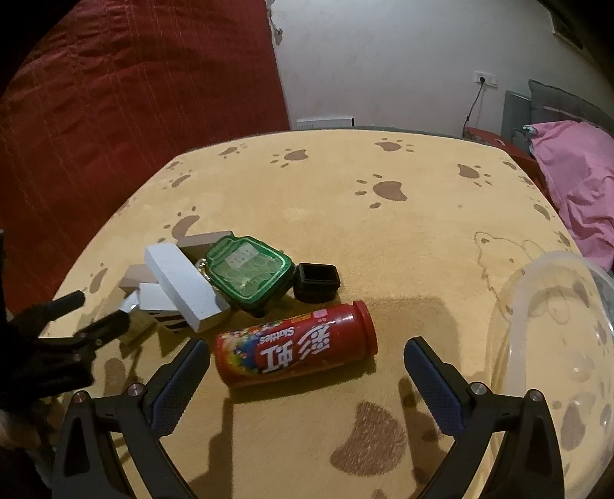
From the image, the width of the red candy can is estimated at 3 cm.
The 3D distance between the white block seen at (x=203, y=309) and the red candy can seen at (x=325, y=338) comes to 9 cm.
